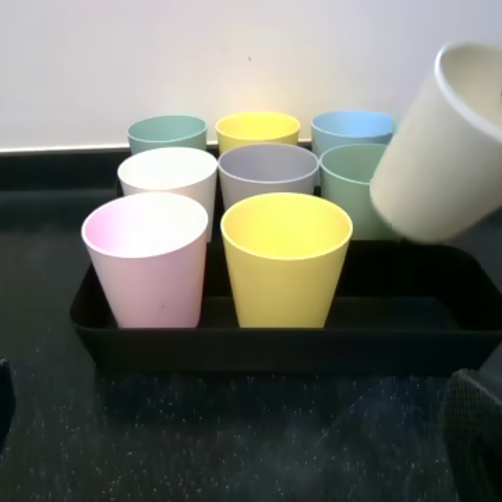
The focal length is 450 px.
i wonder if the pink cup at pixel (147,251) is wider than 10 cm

No.

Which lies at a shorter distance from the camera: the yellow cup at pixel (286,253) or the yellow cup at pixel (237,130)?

yellow cup at pixel (286,253)

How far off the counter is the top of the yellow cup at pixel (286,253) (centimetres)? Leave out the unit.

9.2

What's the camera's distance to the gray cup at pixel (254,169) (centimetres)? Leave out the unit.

35.9

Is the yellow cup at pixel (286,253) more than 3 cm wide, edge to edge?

Yes.

